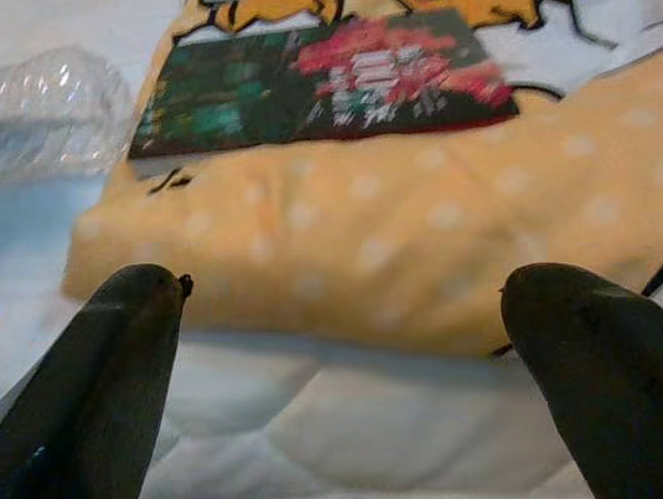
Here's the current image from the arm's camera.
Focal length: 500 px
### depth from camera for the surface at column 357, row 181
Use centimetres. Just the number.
19

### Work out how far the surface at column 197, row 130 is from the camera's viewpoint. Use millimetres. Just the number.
260

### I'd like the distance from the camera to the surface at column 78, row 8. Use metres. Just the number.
0.44

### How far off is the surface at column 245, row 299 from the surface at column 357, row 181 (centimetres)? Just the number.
6

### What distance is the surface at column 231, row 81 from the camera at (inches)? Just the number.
12

